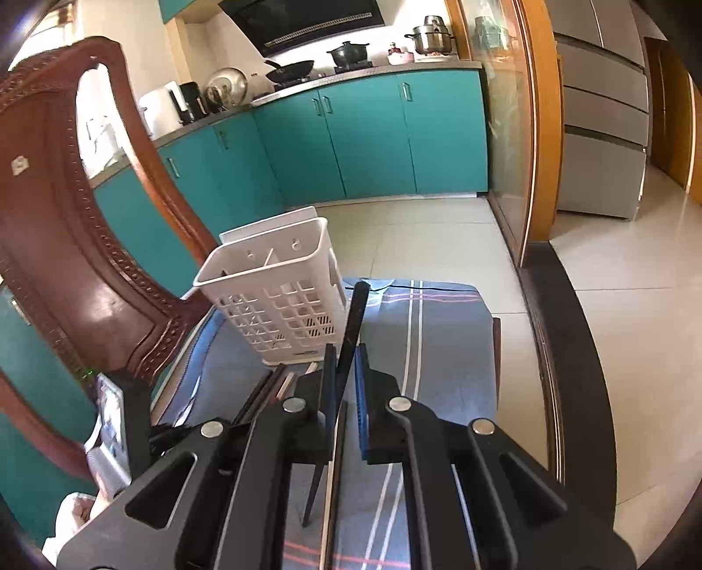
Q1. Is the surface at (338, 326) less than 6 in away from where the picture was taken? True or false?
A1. False.

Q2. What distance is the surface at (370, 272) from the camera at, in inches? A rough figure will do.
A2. That's 44 in.

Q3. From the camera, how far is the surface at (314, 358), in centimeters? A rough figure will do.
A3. Somewhere near 33 cm.

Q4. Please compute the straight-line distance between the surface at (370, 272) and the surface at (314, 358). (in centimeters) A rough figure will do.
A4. 82 cm

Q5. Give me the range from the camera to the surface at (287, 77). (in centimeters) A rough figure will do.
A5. 124 cm.

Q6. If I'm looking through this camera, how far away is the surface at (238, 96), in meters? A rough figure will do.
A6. 1.25 m.

